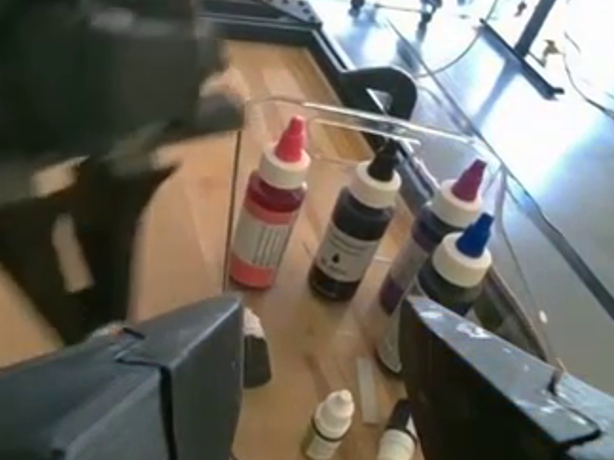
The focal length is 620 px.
Lining up with the white-capped bottle at 332,413 — what's the left/right and up/down move for the gripper in cm? Answer in a sentence.
=> Slide 2.0 centimeters right and 14.7 centimeters down.
Along the tool's pointing axis, how far past the tip is the white-capped bottle at 332,413 in cm? Tell me briefly.
=> 16.0 centimeters in the pointing direction.
teleop check: sideways distance from claw to the small dark bottle at 362,212 in cm? Tell me briefly.
=> Roughly 4.3 centimeters right for the small dark bottle at 362,212.
Distance from the end of the fingers to the red-bodied bottle at 273,197, please. Give it in cm. Tell me briefly.
=> 25.4 centimeters, roughly.
How far is the small dark bottle at 362,212 beyond where the jaws currently end, along the gripper axis in cm? Tell me briefly.
=> 24.5 centimeters from the fingertips.
